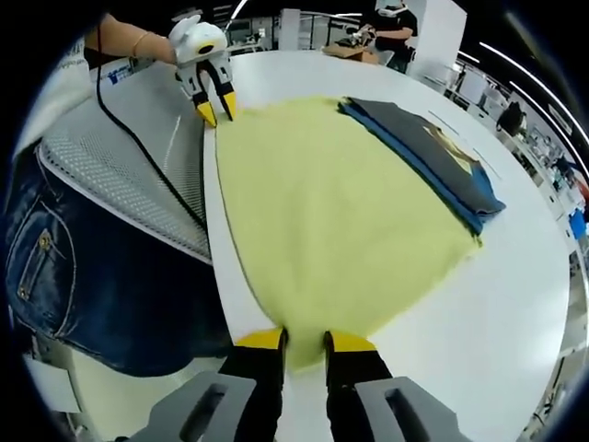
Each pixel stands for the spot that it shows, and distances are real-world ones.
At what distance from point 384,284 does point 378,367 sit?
0.242 feet

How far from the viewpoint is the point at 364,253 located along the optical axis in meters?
0.144

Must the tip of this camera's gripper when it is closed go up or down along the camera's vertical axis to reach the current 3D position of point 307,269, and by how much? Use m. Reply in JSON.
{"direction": "up", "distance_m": 0.033}

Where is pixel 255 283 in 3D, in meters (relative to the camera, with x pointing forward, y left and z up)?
(0.136, 0.034, -0.032)

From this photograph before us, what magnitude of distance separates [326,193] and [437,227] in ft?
0.389

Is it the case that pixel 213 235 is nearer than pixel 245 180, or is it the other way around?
pixel 213 235

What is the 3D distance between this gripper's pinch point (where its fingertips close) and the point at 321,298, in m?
0.014

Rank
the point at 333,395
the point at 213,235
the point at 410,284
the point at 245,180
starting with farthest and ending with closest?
the point at 245,180 > the point at 213,235 > the point at 410,284 > the point at 333,395

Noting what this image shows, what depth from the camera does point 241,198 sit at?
0.174 meters

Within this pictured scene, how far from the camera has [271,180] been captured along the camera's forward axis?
185 millimetres

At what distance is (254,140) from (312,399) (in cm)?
27.1

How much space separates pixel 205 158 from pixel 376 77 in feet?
2.378

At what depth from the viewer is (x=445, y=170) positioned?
0.204 meters

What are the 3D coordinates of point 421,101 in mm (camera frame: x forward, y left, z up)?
(422, -382, 438)

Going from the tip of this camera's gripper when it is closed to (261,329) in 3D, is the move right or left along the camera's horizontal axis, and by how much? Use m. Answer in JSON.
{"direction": "left", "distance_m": 0.039}

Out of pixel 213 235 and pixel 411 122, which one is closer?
pixel 213 235

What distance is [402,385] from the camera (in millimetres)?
49

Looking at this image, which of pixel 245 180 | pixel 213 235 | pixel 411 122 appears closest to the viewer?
pixel 213 235

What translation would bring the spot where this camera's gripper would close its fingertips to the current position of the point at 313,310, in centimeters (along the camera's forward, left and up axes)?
(-0.3, 0.4, 0.7)

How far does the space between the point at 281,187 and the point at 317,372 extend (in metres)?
0.157

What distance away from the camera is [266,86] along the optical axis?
0.361m

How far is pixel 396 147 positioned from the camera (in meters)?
0.229

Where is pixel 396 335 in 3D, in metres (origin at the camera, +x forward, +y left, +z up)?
(0.113, -0.066, -0.068)

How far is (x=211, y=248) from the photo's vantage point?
5.94 inches

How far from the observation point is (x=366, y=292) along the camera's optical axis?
0.426 feet

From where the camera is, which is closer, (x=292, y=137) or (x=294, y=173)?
(x=294, y=173)

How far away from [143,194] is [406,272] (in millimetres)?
204
